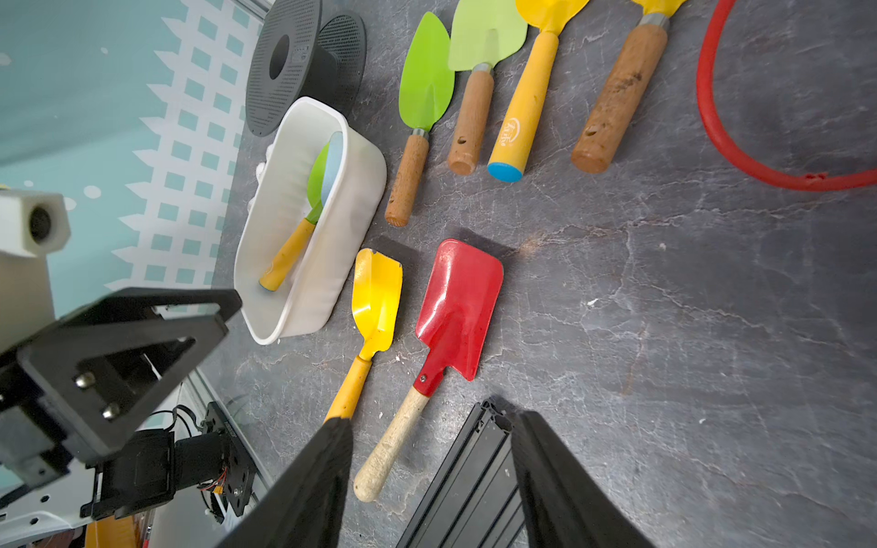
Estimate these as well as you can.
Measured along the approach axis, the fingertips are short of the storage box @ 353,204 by 0.232 meters.
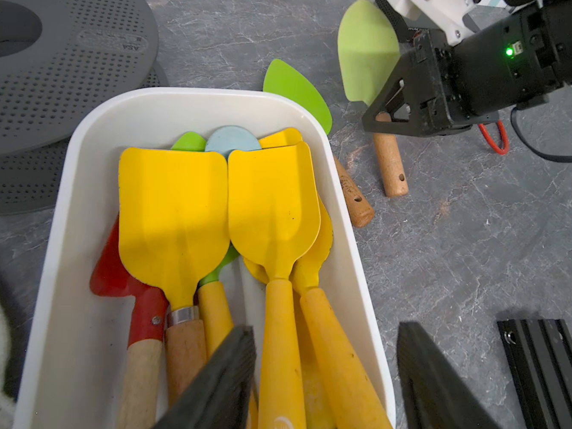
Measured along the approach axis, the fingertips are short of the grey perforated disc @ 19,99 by 0.110 meters.
